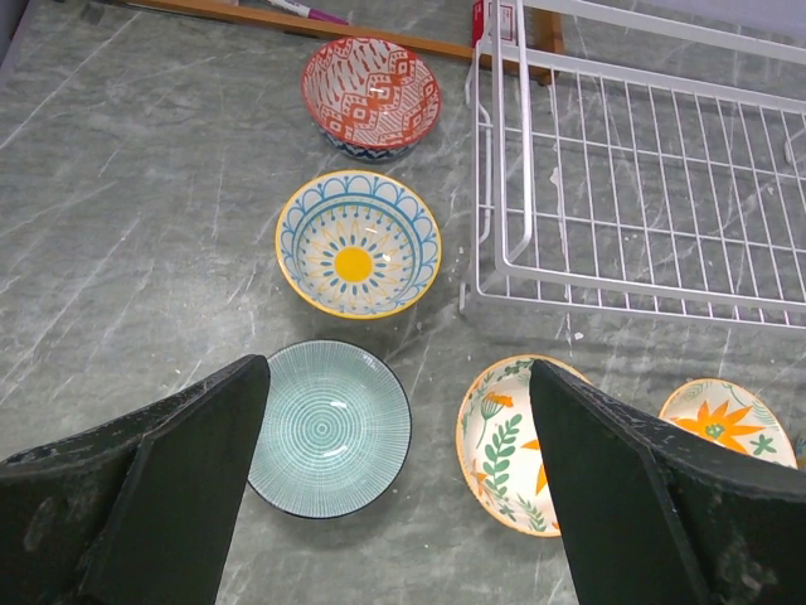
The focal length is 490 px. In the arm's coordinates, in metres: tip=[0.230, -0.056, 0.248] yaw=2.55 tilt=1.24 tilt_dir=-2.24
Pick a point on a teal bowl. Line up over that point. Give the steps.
Teal bowl: at (331, 429)
Where the gripper would land: (344, 438)
Gap right in the image ≈ -0.009 m
Gap up in the image ≈ 0.007 m
Image right, in the arm's axes = (cos(yaw), sin(yaw)) = (cos(2.55), sin(2.55)) = (-0.830, 0.558)
Image up, in the arm's axes = (-sin(yaw), cos(yaw)) = (-0.558, -0.830)
Move = gap right · image right + gap up · image up = -0.009 · (-0.830, 0.558) + 0.007 · (-0.558, -0.830) = (0.004, -0.011) m
Goal = tip + move = (0.230, -0.056) + (0.004, -0.011) = (0.234, -0.067) m
Distance to move = √(0.004² + (-0.011)²) = 0.012 m
Lined up before moving (within 0.02 m)? 0.012 < 0.02, so yes
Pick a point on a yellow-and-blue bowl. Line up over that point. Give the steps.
Yellow-and-blue bowl: at (358, 242)
Where the gripper would land: (344, 438)
Gap right in the image ≈ 0.004 m
Gap up in the image ≈ 0.161 m
Image right, in the arm's axes = (cos(yaw), sin(yaw)) = (cos(2.55), sin(2.55)) = (-0.830, 0.558)
Image up, in the arm's axes = (-sin(yaw), cos(yaw)) = (-0.558, -0.830)
Move = gap right · image right + gap up · image up = 0.004 · (-0.830, 0.558) + 0.161 · (-0.558, -0.830) = (-0.093, -0.131) m
Goal = tip + move = (0.230, -0.056) + (-0.093, -0.131) = (0.137, -0.187) m
Distance to move = √((-0.093)² + (-0.131)²) = 0.161 m
Lined up before moving (within 0.02 m)? 0.161 ≥ 0.02, so no
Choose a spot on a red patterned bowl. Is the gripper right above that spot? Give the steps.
Red patterned bowl: at (370, 95)
Where the gripper would land: (344, 438)
Gap right in the image ≈ 0.008 m
Gap up in the image ≈ 0.310 m
Image right, in the arm's axes = (cos(yaw), sin(yaw)) = (cos(2.55), sin(2.55)) = (-0.830, 0.558)
Image up, in the arm's axes = (-sin(yaw), cos(yaw)) = (-0.558, -0.830)
Move = gap right · image right + gap up · image up = 0.008 · (-0.830, 0.558) + 0.310 · (-0.558, -0.830) = (-0.180, -0.253) m
Goal = tip + move = (0.230, -0.056) + (-0.180, -0.253) = (0.050, -0.309) m
Distance to move = √((-0.180)² + (-0.253)²) = 0.310 m
Lined up (within 0.02 m)? 0.310 ≥ 0.02, so no
